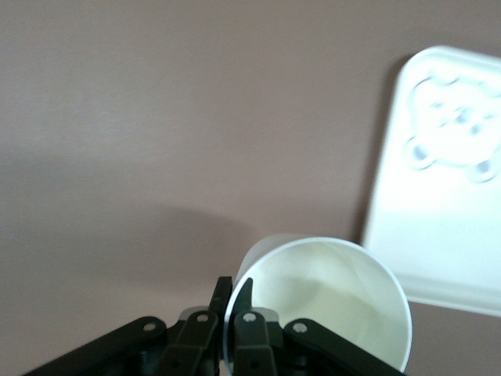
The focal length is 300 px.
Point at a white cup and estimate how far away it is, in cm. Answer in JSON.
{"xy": [322, 280], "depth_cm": 19.1}
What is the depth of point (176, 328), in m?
0.119
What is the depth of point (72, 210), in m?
0.260
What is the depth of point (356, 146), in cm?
27.1
